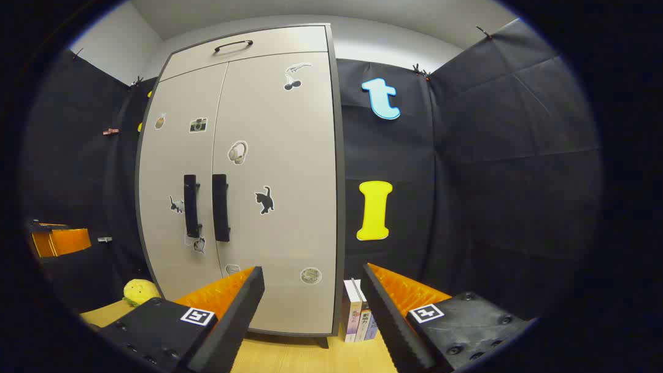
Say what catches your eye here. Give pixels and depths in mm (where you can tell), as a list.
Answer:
- cabinet [248,188]: 353 mm
- yellow soft toy [140,291]

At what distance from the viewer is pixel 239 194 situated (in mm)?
351

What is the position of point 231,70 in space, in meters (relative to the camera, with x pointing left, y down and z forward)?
(0.231, -0.316, 0.351)

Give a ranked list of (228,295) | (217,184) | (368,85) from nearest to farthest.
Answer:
(228,295), (217,184), (368,85)

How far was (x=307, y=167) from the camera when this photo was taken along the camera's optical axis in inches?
14.16

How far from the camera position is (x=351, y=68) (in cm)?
86.9

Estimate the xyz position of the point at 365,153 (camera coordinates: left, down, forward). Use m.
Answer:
(-0.156, -0.169, 0.869)

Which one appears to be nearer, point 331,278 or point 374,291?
point 374,291

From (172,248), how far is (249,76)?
1.654ft

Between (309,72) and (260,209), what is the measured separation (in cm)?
34.6

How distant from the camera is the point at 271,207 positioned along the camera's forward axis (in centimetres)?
35.5

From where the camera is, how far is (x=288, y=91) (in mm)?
359

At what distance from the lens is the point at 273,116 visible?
0.357m

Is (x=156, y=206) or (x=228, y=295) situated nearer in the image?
(x=228, y=295)

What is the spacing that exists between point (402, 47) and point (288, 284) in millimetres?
1544

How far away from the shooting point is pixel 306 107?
36.0cm

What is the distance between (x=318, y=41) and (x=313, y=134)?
0.300 m

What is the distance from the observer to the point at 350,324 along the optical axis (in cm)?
41.3
